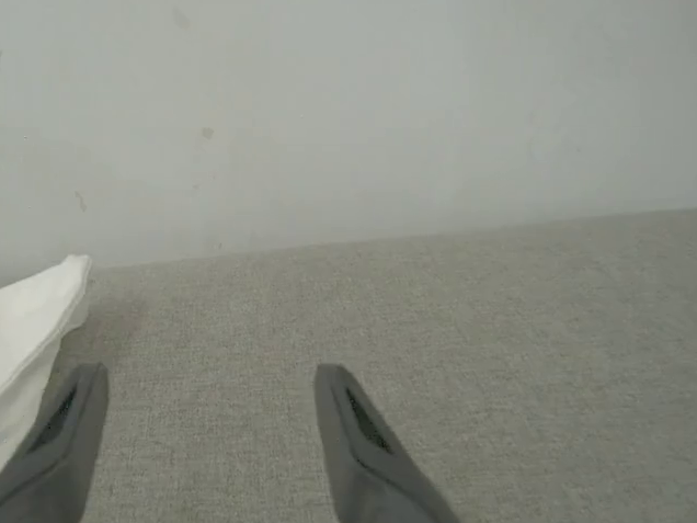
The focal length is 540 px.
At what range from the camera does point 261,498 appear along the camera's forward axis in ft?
0.63

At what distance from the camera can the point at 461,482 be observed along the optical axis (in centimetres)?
20.7

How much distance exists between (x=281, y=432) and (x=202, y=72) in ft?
1.03

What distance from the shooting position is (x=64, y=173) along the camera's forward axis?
445 mm

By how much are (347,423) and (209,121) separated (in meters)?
0.40

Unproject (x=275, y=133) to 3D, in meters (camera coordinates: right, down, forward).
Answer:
(-0.062, -0.108, 0.466)

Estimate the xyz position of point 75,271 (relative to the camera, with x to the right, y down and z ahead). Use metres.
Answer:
(-0.139, 0.004, 0.257)

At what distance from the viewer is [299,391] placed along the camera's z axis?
242 mm

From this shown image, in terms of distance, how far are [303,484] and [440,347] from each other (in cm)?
10.5

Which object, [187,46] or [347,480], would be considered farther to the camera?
[187,46]

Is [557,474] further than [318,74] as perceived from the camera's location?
No

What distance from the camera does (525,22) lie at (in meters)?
0.46

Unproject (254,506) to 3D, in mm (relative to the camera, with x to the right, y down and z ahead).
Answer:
(-33, 90, 190)

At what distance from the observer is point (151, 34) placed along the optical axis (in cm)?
40.1

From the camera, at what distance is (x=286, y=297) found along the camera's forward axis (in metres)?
0.31

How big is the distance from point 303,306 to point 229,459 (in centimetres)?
11.5

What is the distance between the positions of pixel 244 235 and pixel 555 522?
0.38 m

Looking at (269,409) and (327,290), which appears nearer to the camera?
(269,409)

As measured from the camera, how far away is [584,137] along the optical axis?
0.53 m

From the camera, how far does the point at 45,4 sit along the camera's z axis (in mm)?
371

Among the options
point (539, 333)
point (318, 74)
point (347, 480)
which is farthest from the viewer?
point (318, 74)

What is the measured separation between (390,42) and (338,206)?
0.14 meters

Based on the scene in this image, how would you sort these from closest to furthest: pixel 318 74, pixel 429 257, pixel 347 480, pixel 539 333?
pixel 347 480, pixel 539 333, pixel 429 257, pixel 318 74
